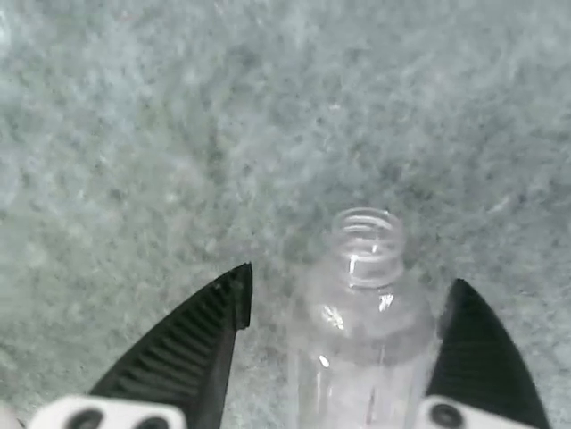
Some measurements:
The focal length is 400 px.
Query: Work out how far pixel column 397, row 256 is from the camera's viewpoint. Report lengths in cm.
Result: ~12.3cm.
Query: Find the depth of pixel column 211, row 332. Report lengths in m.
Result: ~0.099m.
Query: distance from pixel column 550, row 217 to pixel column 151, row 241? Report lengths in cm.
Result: ~12.3cm.
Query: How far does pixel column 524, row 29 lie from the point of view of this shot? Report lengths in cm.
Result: ~9.4cm.
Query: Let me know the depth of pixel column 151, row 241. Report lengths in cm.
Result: ~13.6cm.
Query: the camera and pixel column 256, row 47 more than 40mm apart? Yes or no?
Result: Yes.
